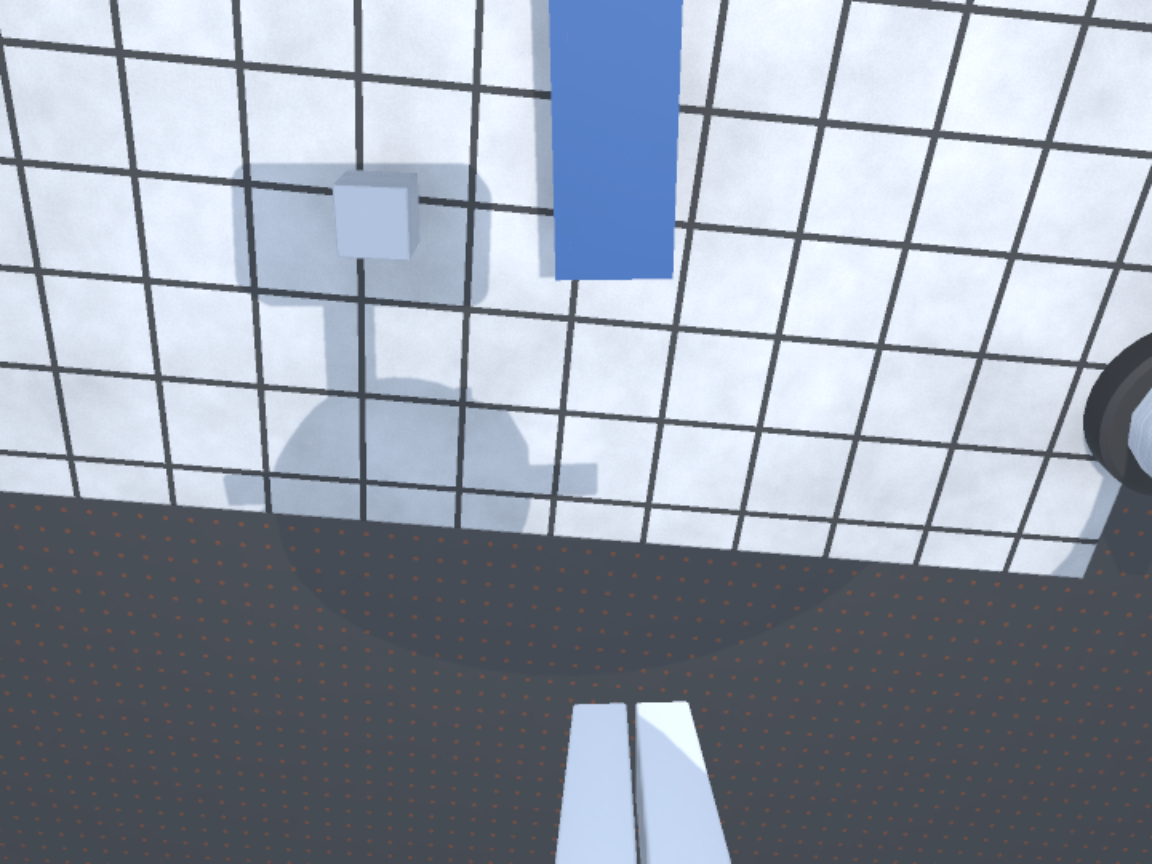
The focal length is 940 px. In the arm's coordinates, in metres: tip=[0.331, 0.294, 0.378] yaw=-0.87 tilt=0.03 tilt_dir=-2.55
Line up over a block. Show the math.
Block: pixel (615, 136)
Where the gripper would land: (593, 174)
Error right in the picture ≈ 0.009 m
Error up in the picture ≈ 0.014 m
Picture right, in the arm's axes = (cos(yaw), sin(yaw)) = (cos(-0.87), sin(-0.87)) = (0.645, -0.764)
Picture up, in the arm's axes = (-sin(yaw), cos(yaw)) = (0.764, 0.645)
Move = error right · picture right + error up · picture up = 0.009 · (0.645, -0.764) + 0.014 · (0.764, 0.645) = (0.017, 0.002) m
New position = tip + move = (0.331, 0.294) + (0.017, 0.002) = (0.348, 0.296) m
Length of the move = √(0.017² + 0.002²) = 0.017 m
Lined up already (within 0.02 m)? 0.017 < 0.02, so yes
